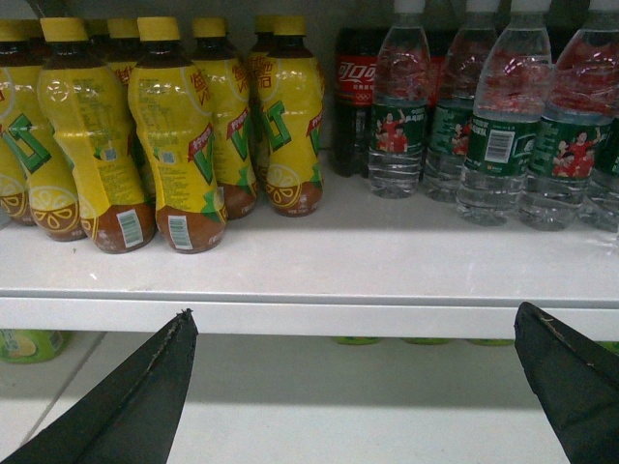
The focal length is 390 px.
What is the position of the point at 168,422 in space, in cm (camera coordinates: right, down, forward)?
(-3.2, 4.0, 8.4)

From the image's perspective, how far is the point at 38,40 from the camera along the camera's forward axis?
13.55 inches

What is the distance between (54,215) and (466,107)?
447mm

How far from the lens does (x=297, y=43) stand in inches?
15.10

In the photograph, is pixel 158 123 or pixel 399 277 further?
pixel 399 277

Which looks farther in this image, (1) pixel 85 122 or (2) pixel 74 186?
(2) pixel 74 186

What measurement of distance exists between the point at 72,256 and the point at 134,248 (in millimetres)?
61

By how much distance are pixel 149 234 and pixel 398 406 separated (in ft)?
1.274

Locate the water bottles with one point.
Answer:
[499, 145]

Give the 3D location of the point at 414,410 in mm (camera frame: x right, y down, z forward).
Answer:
(131, 230, 523)

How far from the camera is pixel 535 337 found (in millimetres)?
92

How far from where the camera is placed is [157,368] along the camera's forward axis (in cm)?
7.7

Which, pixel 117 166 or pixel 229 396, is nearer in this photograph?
pixel 117 166

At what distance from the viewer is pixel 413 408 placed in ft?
1.719

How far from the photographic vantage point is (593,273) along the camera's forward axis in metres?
0.358

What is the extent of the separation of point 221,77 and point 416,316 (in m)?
0.283

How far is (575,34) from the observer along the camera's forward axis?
0.356 metres

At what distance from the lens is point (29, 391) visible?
54.8 centimetres
